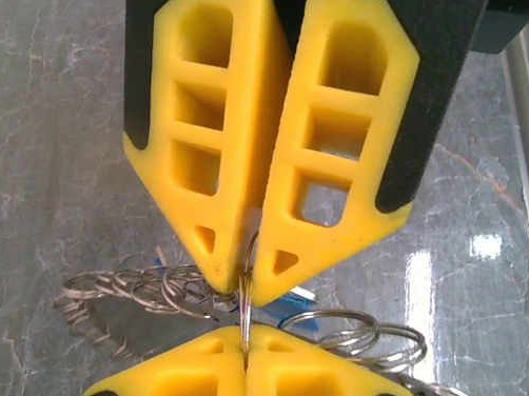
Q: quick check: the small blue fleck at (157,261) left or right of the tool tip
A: Left.
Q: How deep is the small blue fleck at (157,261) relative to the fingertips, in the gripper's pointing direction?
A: 129 mm.
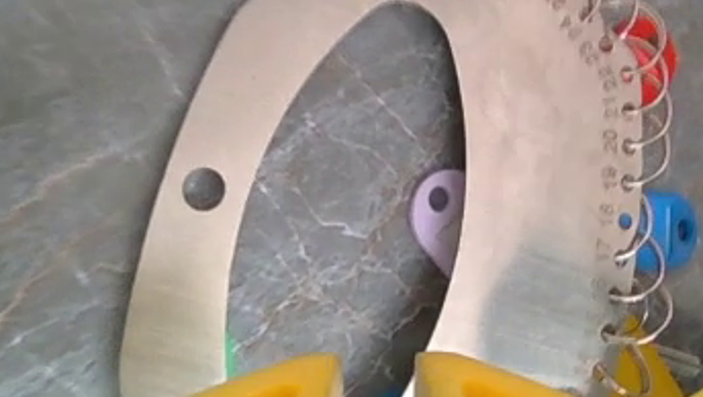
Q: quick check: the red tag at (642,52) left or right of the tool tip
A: Right.
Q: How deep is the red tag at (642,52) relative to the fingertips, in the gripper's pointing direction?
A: 143 mm.
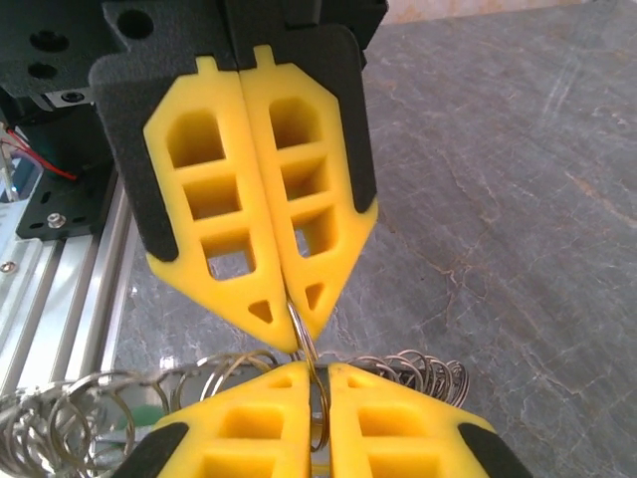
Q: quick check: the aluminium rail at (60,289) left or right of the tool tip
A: Left.
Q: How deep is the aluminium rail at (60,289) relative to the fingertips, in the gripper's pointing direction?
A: 181 mm.
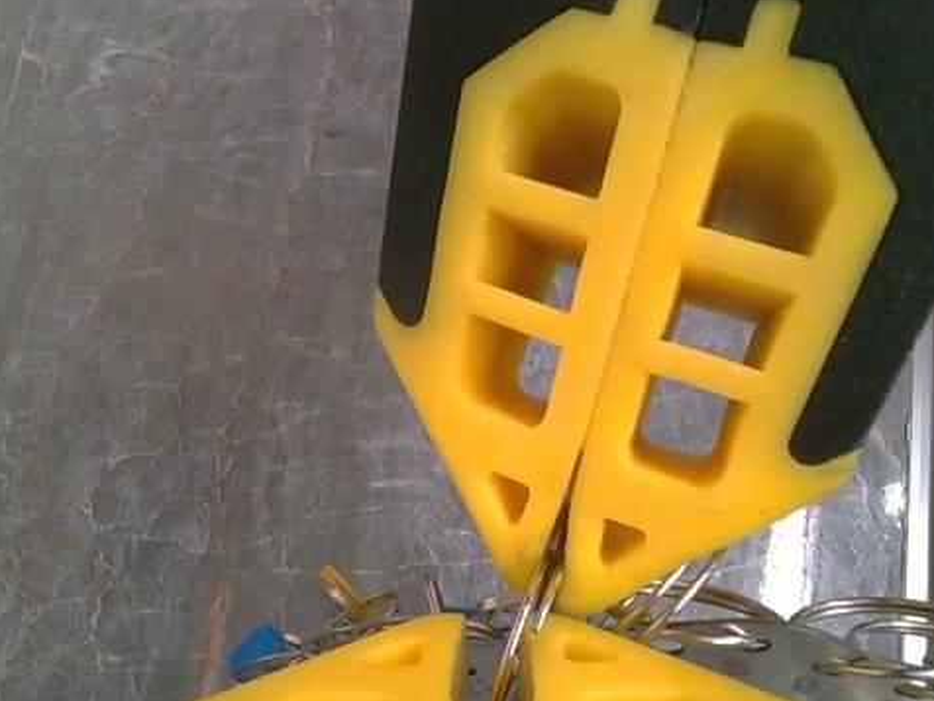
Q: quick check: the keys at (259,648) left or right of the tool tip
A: Left.
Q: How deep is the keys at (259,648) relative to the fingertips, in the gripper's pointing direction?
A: 84 mm.
